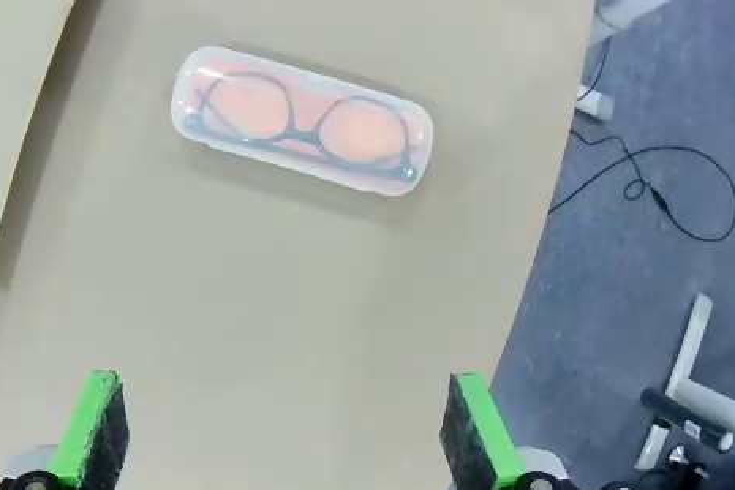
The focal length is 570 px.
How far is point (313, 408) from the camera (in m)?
0.372
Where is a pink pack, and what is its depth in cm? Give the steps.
Position in the image: (304, 138)
Opposite edges: (174, 84), (428, 157)
Span in the image = sqrt((428 - 174)^2 + (157 - 84)^2) = 264 px
Real span ≈ 16.8 cm
Depth = focal length * real span / span in the image = 570 * 16.8 / 264 = 36.3 cm
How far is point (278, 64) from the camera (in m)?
0.359
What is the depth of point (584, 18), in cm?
36.1
